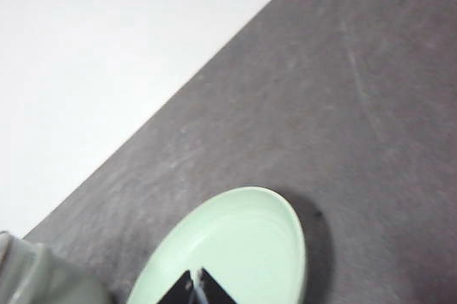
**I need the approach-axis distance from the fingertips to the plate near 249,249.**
17.4 centimeters.

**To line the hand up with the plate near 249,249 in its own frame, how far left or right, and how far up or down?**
4.6 centimeters to the right, then 8.0 centimeters down.

